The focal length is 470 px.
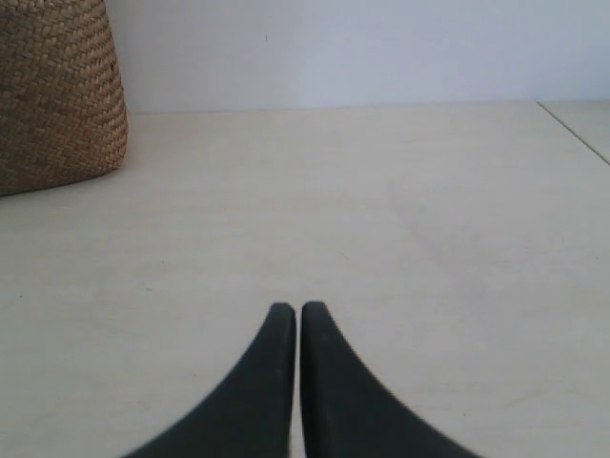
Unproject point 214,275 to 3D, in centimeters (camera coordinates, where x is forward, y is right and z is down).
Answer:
(39.2, -7.4, 5.6)

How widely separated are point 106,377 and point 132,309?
0.194ft

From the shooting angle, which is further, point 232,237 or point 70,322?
point 232,237

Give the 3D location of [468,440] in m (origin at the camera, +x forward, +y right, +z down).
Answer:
(0.273, 0.095, 0.133)

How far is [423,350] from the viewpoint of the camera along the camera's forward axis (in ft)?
1.067

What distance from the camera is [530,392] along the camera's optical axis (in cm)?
29.7

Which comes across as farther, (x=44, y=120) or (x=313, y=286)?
(x=44, y=120)

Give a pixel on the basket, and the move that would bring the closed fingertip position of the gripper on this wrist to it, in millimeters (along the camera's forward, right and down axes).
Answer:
[55, 91], offset (318, -229, -140)

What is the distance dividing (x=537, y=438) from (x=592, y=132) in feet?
1.475

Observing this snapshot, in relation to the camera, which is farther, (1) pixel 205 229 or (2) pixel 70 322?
(1) pixel 205 229

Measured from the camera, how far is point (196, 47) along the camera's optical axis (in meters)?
0.599

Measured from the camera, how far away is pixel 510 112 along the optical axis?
2.124 ft

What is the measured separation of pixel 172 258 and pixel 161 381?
0.409 ft

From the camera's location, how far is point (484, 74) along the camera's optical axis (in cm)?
64.2

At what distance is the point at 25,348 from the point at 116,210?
6.68 inches

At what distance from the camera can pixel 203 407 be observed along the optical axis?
0.071 meters

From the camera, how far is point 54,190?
504 mm

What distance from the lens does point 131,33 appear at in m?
0.584
